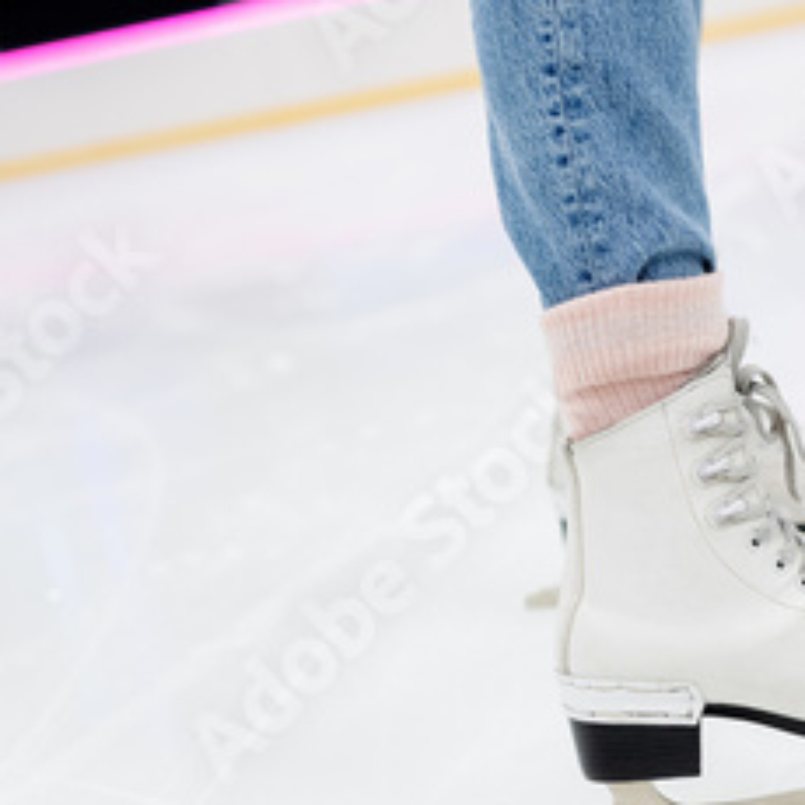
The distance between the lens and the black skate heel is one hundred thirteen centimetres.
